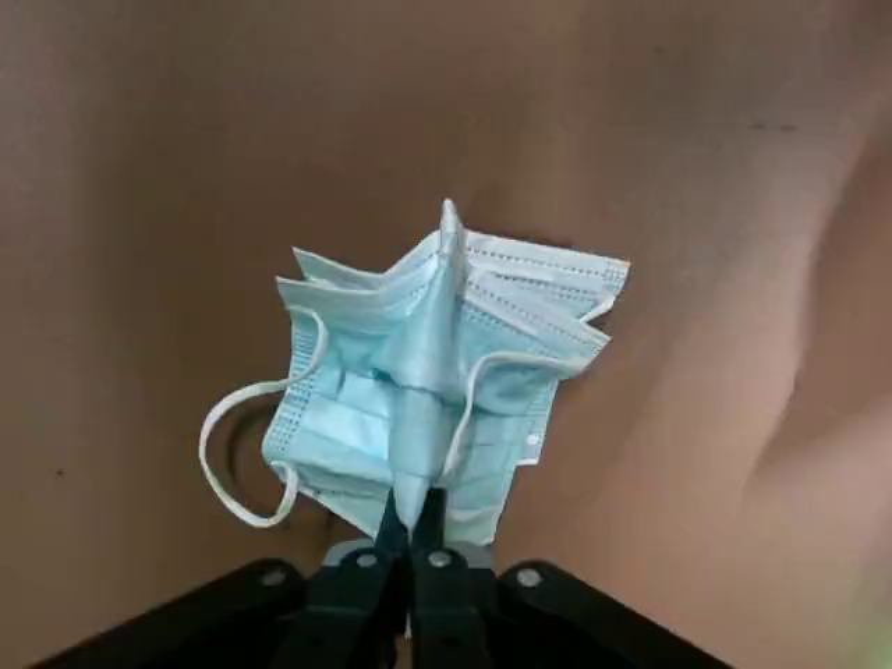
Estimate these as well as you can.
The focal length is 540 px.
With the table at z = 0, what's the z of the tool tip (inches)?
2.0

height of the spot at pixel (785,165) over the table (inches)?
0.0

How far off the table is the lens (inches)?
7.0

